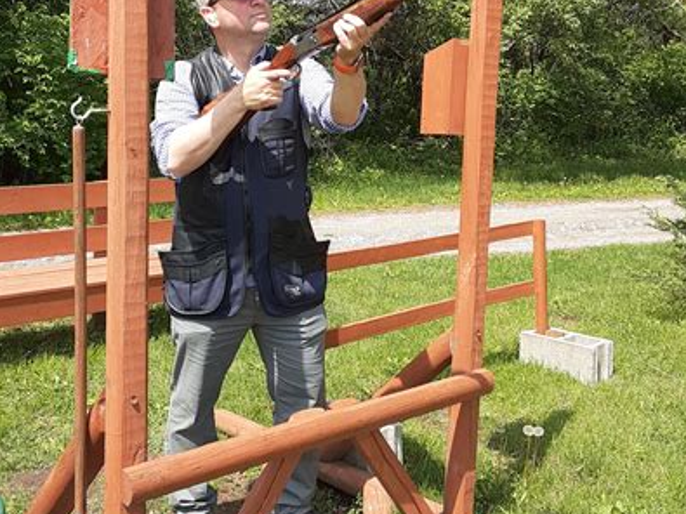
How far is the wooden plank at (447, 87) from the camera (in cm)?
340.2
